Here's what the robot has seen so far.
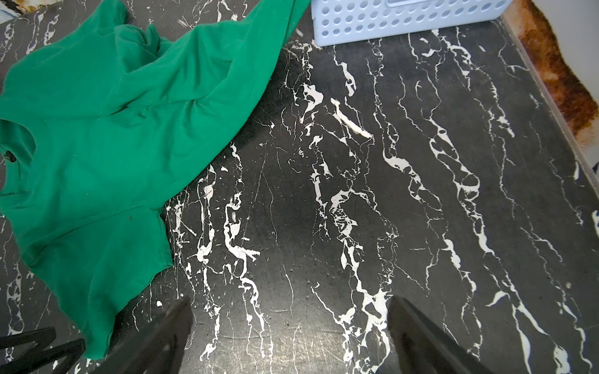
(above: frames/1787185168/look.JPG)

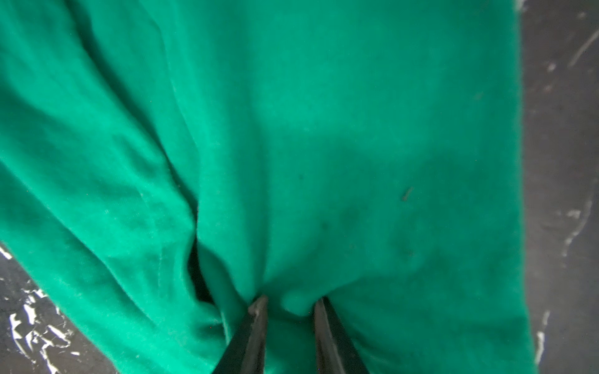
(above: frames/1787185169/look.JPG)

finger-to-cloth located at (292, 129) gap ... 7.4 cm.
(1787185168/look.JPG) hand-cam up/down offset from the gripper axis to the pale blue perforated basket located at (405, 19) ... 15.0 cm up.
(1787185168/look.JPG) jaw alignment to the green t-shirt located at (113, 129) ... 25.9 cm to the left, then 2.6 cm up.
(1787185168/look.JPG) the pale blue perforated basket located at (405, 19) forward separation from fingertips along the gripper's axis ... 26.7 cm.
